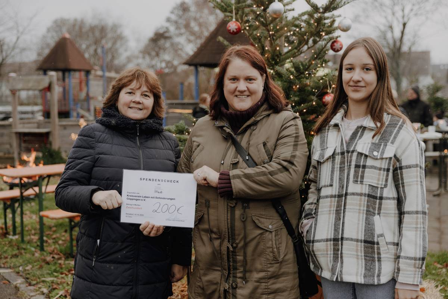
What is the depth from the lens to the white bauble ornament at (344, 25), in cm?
411.7
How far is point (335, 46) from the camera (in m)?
4.199
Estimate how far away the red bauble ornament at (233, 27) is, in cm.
404.3
